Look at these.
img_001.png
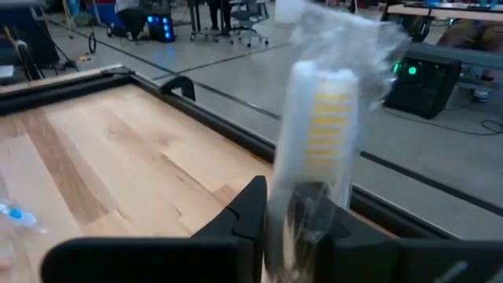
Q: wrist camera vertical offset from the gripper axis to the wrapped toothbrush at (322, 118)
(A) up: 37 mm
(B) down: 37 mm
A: (A) up: 37 mm
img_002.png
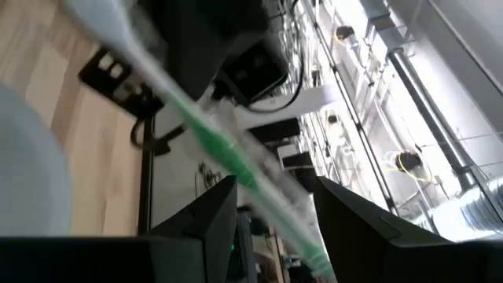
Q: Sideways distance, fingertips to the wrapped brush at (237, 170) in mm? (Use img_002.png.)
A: left: 17 mm
